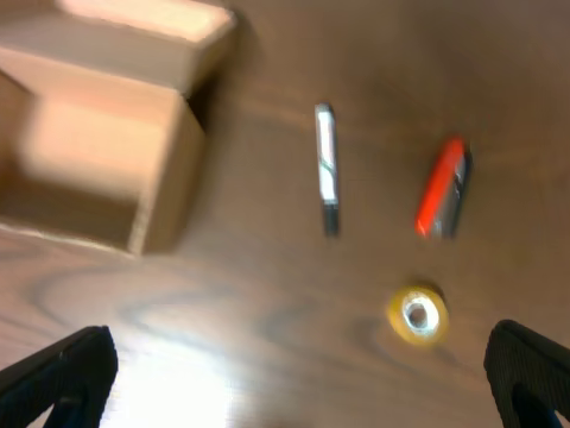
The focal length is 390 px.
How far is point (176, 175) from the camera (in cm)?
34.6
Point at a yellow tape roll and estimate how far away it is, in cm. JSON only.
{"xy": [417, 313], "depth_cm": 39.7}
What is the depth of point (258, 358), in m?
0.39
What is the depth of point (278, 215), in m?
0.40
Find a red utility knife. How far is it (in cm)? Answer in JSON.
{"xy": [447, 184], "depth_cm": 40.2}
